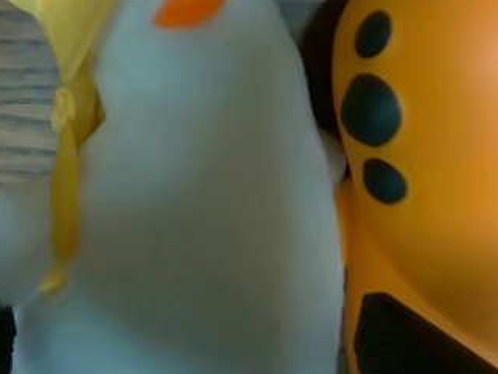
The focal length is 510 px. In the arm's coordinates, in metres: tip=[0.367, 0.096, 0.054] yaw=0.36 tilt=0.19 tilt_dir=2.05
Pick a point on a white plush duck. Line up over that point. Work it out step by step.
White plush duck: pixel (178, 324)
Going straight down, the gripper lands at: (174, 322)
Error right in the picture ≈ 0.000 m
Error up in the picture ≈ 0.001 m
Picture right, in the arm's axes = (cos(yaw), sin(yaw)) = (cos(0.36), sin(0.36)) = (0.936, 0.352)
Picture up, in the arm's axes = (-sin(yaw), cos(yaw)) = (-0.352, 0.936)
Move = error right * picture right + error up * picture up = 0.000 * (0.936, 0.352) + 0.001 * (-0.352, 0.936) = (0.000, 0.001) m
Target = tip + move = (0.367, 0.096) + (0.000, 0.001) = (0.367, 0.097) m
Distance to move = sqrt(0.000^2 + 0.001^2) = 0.001 m
Already lined up (within 0.02 m)? 0.001 < 0.02, so yes
